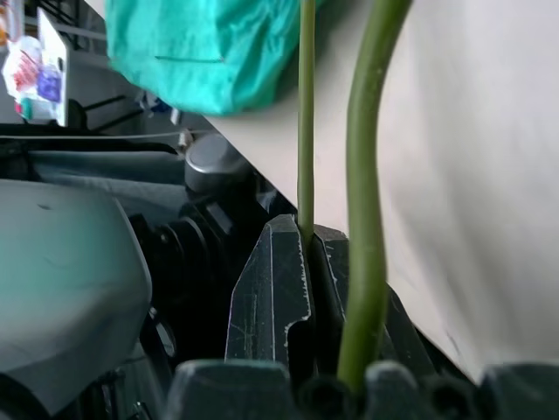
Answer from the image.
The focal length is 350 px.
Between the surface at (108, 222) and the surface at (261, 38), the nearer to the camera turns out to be the surface at (261, 38).
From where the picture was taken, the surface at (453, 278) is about 11.0 centimetres away.
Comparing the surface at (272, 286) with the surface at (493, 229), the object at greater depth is the surface at (493, 229).
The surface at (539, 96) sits 9.0 centimetres from the camera.
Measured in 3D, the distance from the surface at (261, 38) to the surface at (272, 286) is 14.0 centimetres.
